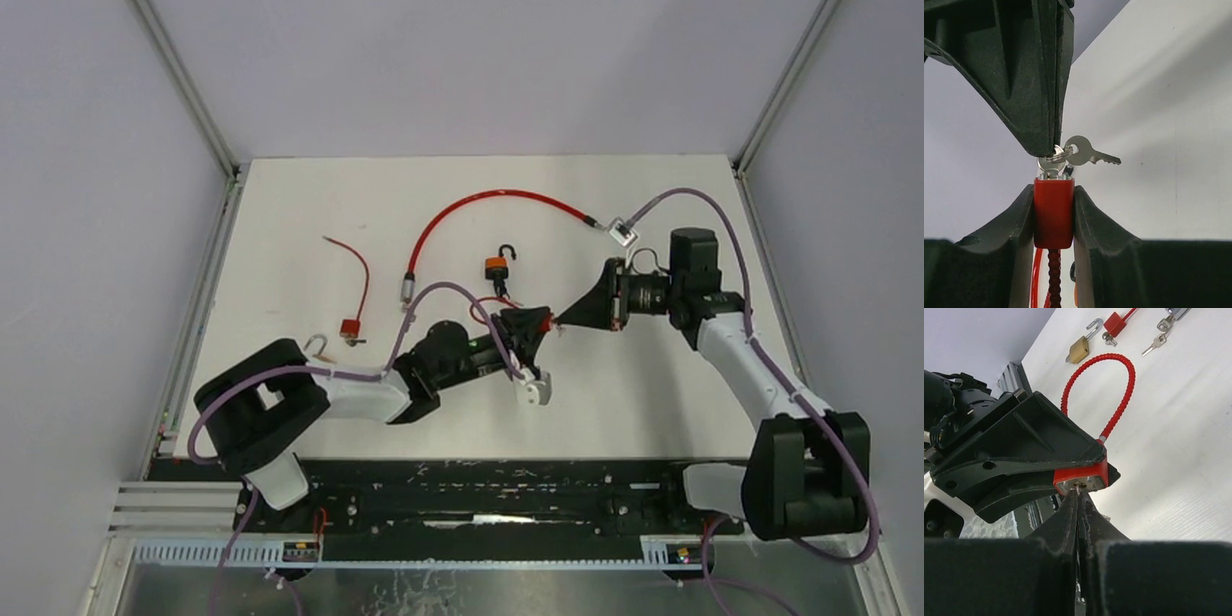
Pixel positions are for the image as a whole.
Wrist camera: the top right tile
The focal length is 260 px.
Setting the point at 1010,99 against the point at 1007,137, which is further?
the point at 1007,137

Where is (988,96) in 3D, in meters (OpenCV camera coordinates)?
(-0.043, -0.028, 0.123)

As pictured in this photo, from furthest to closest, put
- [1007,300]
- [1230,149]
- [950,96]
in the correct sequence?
1. [950,96]
2. [1230,149]
3. [1007,300]

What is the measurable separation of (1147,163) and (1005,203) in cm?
41.5

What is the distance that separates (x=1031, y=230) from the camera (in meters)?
0.112

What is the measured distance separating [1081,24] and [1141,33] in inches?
10.34

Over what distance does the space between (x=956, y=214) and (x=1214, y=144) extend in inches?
21.00

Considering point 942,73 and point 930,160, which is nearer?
point 930,160

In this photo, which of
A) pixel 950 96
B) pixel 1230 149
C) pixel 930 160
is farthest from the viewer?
pixel 950 96

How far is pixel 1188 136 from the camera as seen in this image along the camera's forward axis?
0.984 ft

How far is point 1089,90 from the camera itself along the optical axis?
56.7 centimetres

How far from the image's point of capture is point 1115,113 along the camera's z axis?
0.450m

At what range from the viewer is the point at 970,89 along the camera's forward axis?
663 mm

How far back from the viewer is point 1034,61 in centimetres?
11.8

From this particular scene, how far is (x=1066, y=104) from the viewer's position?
0.667 m

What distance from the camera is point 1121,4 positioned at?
0.592m

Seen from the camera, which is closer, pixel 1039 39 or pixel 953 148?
pixel 1039 39

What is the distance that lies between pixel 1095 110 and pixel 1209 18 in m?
0.244

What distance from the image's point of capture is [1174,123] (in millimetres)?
324

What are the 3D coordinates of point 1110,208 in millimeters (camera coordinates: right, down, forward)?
(47, 80, 385)

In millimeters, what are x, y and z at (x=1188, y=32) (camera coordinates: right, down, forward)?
(145, -160, 351)

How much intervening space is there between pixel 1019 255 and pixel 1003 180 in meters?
0.598
